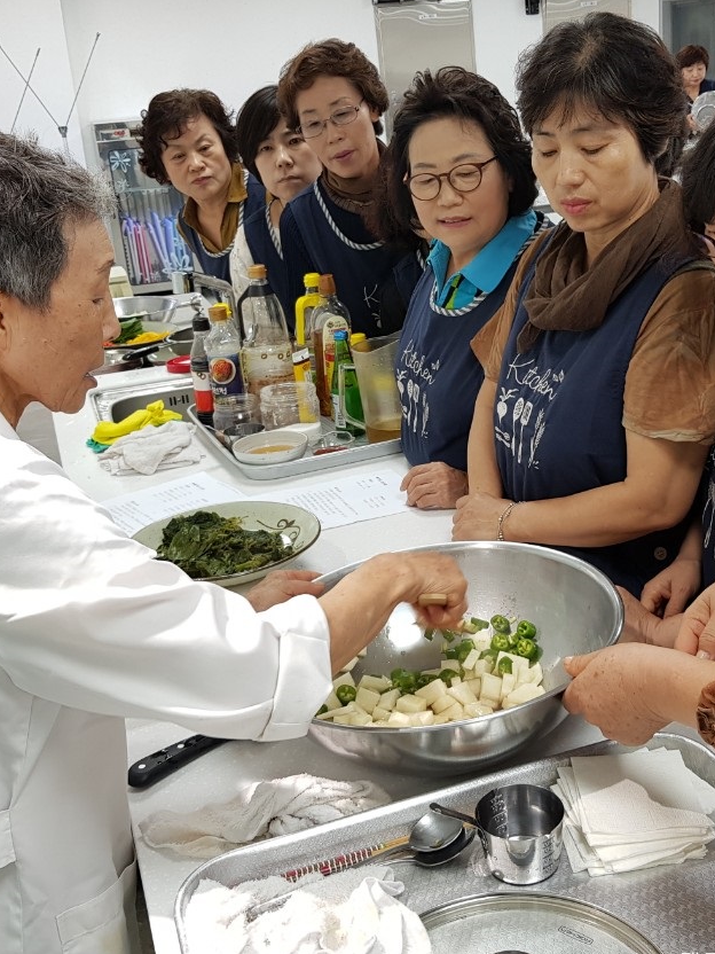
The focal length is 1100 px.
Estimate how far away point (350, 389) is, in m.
2.234
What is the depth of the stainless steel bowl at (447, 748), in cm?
113.4
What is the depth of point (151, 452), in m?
2.073
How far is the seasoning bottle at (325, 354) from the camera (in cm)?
239.5
